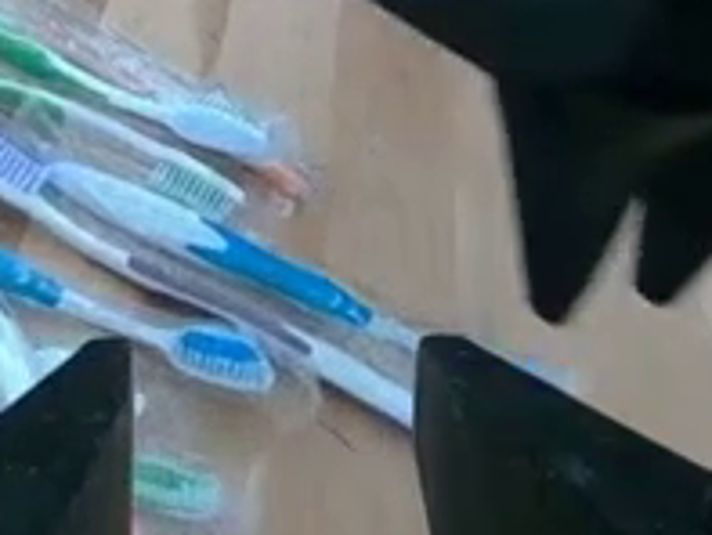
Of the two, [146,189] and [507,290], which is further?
[507,290]

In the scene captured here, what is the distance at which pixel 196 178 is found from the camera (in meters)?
0.381

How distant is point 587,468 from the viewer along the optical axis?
0.081m

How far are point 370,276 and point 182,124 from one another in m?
0.082

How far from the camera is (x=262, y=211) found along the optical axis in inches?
15.35

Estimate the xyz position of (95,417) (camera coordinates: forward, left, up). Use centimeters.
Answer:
(8.4, 1.9, -1.1)

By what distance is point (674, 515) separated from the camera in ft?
0.244

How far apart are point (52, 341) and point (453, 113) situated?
0.207m

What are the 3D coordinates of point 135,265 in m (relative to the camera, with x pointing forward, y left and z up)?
(0.349, 0.068, 0.001)

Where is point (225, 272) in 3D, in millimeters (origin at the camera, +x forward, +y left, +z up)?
(362, 42, -2)

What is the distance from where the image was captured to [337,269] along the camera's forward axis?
38.4 centimetres

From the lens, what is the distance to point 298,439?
0.333m

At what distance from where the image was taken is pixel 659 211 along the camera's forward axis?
0.304m

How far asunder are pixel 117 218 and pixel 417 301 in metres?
0.101

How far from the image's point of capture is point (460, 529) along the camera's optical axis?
9.7 centimetres

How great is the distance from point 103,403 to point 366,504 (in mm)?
247

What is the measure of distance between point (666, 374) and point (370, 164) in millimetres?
121

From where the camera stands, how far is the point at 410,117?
0.454m

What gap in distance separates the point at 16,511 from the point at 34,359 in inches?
9.61
